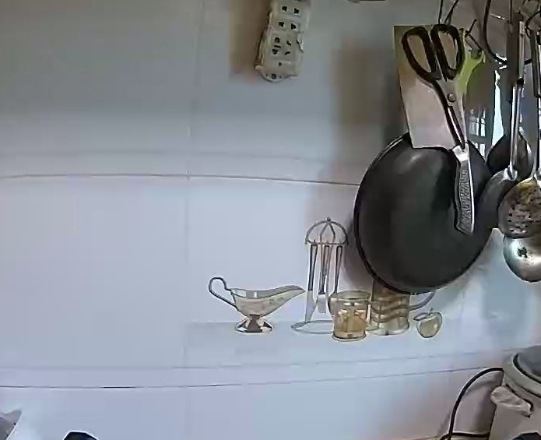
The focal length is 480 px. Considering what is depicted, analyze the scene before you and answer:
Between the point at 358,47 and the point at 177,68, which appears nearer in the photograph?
the point at 177,68

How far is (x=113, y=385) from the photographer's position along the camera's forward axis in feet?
2.04

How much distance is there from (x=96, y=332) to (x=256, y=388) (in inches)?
9.61

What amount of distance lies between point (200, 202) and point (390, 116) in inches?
11.66

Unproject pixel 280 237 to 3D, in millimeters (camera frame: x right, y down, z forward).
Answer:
(14, 24, 656)

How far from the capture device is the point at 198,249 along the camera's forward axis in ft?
2.08

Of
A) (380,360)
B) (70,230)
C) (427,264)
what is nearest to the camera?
(70,230)

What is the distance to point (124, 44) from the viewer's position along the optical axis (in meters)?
0.59

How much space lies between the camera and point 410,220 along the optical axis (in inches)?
24.11

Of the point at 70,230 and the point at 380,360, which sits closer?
the point at 70,230

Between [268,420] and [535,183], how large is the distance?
537 mm

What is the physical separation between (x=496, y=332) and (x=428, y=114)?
41.2 centimetres

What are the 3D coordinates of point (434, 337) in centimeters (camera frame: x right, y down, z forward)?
(26.6, 18.5, 72.5)

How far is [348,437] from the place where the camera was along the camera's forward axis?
708 millimetres

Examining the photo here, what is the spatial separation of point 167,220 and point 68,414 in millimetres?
317

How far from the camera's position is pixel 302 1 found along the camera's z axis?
596 millimetres

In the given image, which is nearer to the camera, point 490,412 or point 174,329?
point 174,329

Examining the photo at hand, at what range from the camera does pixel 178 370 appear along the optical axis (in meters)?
0.64

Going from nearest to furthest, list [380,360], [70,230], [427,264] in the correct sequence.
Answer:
1. [70,230]
2. [427,264]
3. [380,360]

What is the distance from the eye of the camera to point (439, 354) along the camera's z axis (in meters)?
0.73

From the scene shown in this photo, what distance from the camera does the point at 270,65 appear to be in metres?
0.60

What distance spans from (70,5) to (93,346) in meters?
0.47

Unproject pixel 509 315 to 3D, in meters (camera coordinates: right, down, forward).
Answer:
(0.420, 0.156, 0.756)
